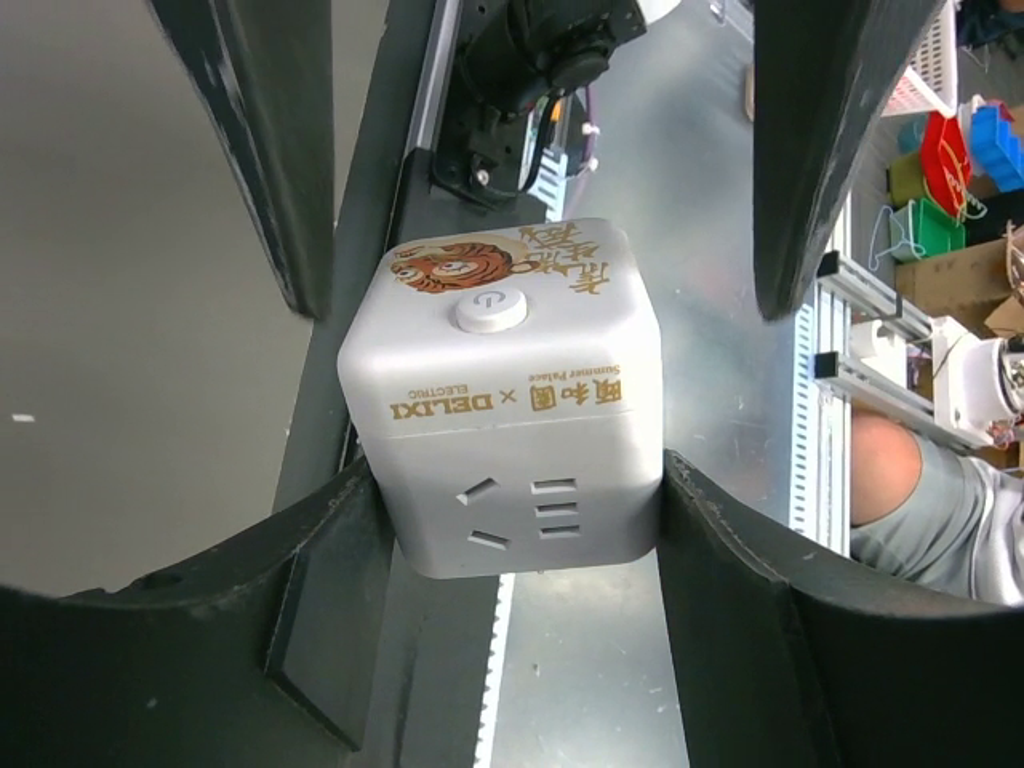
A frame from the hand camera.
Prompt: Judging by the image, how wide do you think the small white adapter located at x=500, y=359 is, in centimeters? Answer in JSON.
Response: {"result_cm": 5.3}

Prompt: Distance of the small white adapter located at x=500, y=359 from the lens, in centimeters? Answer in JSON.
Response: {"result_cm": 10.1}

